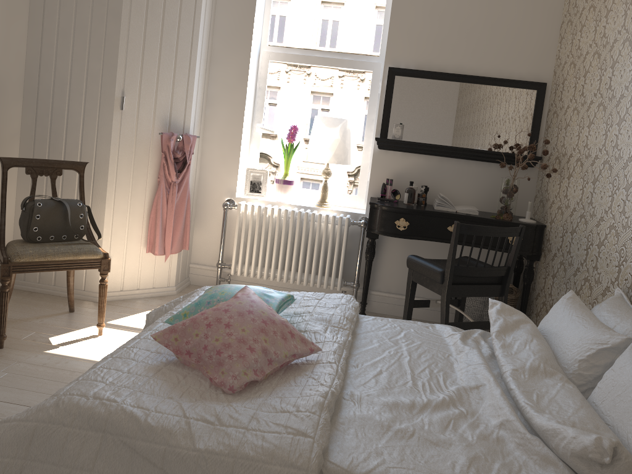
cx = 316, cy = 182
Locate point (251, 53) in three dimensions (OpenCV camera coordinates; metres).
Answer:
(-0.46, -0.92, 3.90)

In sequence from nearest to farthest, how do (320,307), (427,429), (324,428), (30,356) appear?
(324,428) < (427,429) < (320,307) < (30,356)

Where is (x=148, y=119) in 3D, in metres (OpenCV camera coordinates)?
(-1.08, -0.40, 3.50)

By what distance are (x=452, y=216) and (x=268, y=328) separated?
209 centimetres

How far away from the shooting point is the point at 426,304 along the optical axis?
320 centimetres

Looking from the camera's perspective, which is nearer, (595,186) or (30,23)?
(595,186)

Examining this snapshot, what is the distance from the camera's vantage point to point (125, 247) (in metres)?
3.54

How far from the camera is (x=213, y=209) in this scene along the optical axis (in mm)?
4003

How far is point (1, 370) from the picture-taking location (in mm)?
2441

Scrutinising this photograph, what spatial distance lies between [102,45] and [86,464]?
270 cm

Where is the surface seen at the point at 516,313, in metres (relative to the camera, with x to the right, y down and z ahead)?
(0.79, 0.51, 2.14)

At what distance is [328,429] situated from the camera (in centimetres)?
130

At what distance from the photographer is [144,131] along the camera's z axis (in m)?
3.50

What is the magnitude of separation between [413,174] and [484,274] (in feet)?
3.59

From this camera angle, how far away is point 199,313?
166 centimetres

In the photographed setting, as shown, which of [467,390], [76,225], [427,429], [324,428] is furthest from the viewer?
[76,225]

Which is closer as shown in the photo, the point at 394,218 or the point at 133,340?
the point at 133,340

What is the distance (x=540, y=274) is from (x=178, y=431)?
2.73m

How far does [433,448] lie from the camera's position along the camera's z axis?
1.33 metres

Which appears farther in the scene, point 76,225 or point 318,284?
point 318,284

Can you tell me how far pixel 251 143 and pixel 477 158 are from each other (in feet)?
5.51

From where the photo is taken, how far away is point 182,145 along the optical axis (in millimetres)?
3639

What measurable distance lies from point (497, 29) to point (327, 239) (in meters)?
1.84
